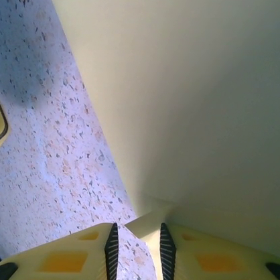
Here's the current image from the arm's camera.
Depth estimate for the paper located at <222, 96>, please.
About 2.5in.
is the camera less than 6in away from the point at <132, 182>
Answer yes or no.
Yes.
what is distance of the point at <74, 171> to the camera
It's roughly 5.1in from the lens.
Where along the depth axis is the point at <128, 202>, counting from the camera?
It's about 4.1in away.
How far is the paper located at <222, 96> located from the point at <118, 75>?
About 1.5in.
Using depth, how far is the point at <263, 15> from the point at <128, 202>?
Estimated: 3.1in.
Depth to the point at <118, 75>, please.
3.4in or so.
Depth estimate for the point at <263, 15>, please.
About 2.0in.
